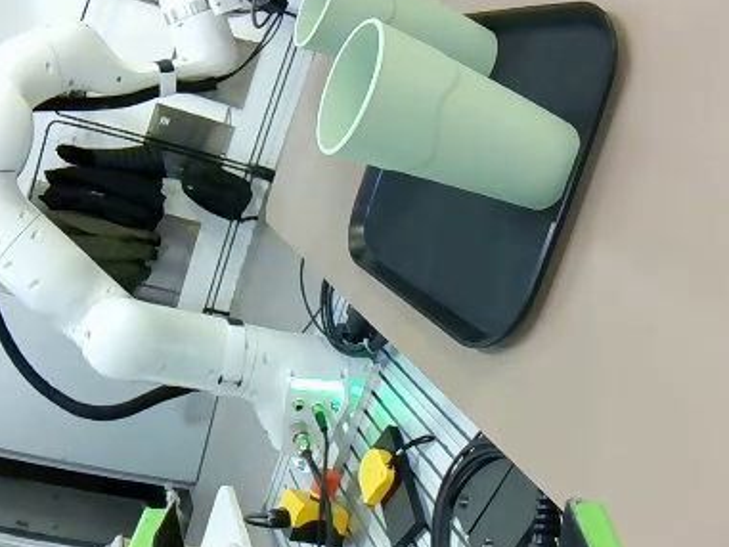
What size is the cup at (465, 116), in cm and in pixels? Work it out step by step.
Physical span ≈ 17.1 cm
Endpoints: (328, 80), (579, 147)
Span in the image = sqrt((579 - 328)^2 + (147 - 80)^2) = 260 px
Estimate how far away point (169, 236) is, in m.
4.375
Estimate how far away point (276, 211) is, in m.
1.064
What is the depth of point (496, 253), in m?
0.505
